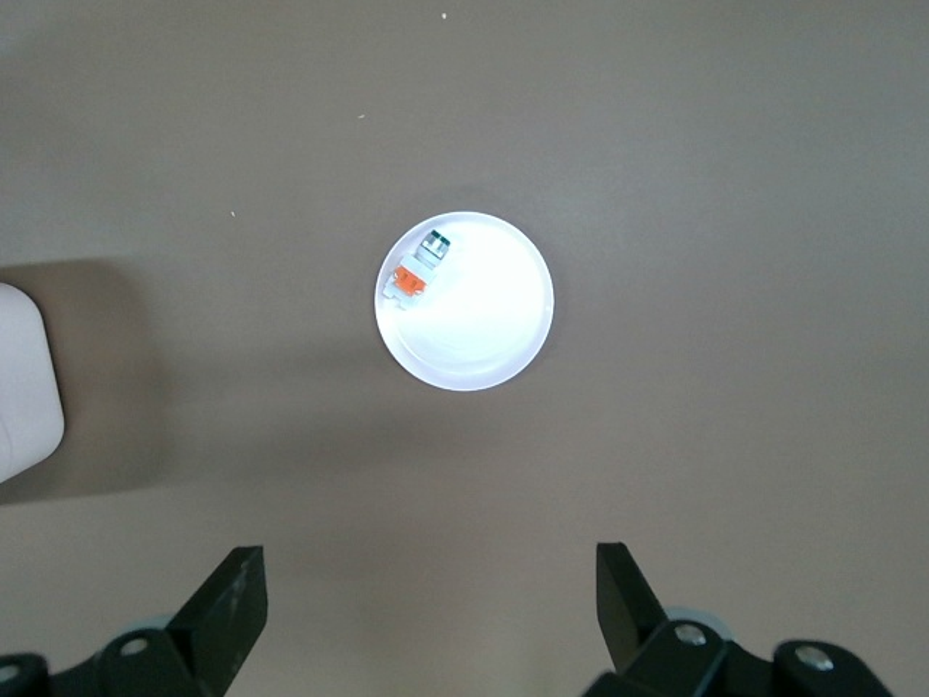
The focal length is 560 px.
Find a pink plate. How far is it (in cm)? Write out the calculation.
Location: (494, 327)
Opposite edges: (463, 212), (463, 391)
Size in the image = 391 - 212 = 179 px
True size: about 18.6 cm
Distance from the camera = focal length * true size / size in the image = 560 * 18.6 / 179 = 58.2 cm
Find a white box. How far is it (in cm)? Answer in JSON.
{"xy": [22, 381], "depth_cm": 54.3}
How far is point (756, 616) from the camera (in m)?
0.648
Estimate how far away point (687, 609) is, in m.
0.646
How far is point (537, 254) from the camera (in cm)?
57.8
